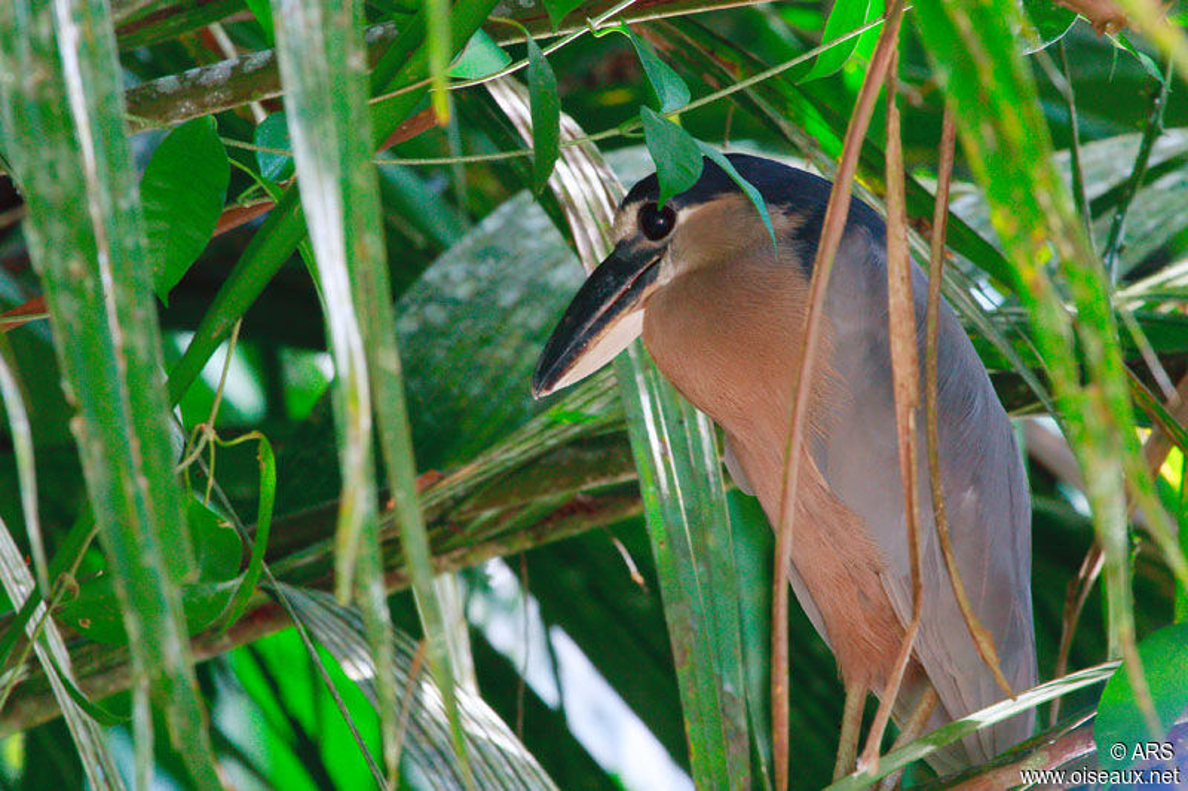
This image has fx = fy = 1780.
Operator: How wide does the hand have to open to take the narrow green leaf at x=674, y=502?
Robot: 4.0 centimeters
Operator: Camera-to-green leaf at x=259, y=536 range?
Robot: 80.1 centimeters
